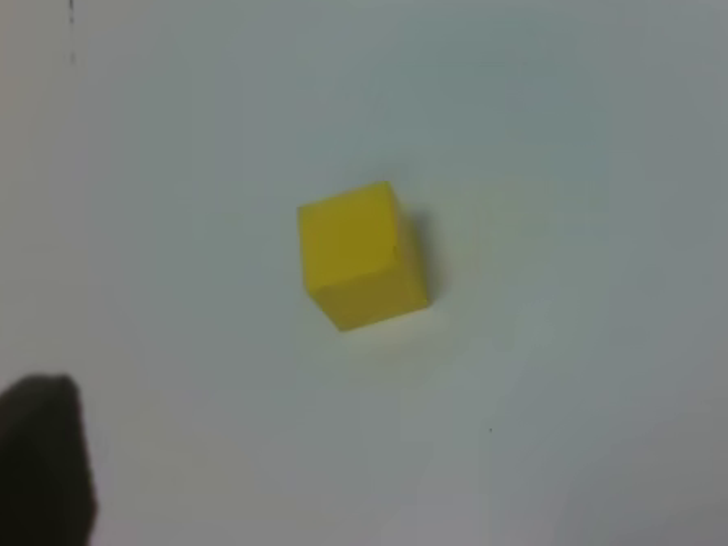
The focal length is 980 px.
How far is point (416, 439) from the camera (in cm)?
38.8
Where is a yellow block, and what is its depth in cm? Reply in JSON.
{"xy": [360, 256], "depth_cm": 38.8}
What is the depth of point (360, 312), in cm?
41.0
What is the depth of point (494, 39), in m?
0.505
